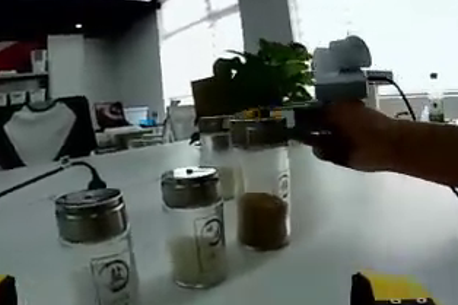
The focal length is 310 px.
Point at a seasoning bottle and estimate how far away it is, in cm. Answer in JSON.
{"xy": [191, 196], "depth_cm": 21.3}
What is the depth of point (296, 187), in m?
0.473
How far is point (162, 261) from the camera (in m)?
0.269
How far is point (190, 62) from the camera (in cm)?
390.3
